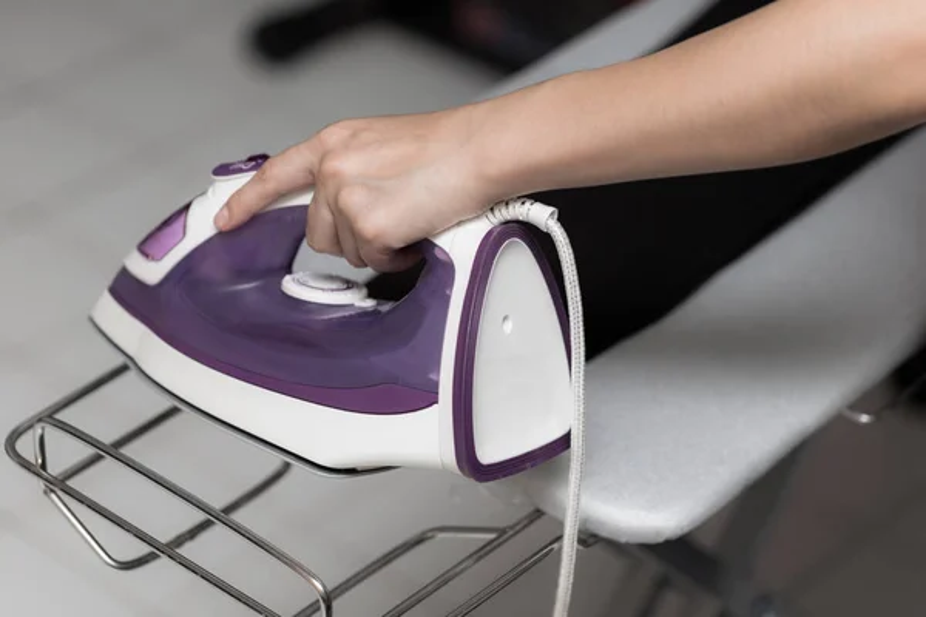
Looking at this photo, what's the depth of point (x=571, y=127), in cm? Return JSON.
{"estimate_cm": 110.6}
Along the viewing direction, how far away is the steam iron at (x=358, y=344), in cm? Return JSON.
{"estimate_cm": 118.3}
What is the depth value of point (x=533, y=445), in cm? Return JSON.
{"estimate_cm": 115.2}
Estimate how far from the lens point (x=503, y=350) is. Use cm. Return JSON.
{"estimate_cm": 113.1}
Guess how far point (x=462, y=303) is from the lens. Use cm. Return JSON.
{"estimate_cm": 111.6}
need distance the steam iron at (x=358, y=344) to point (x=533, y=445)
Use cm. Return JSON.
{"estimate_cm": 11.2}
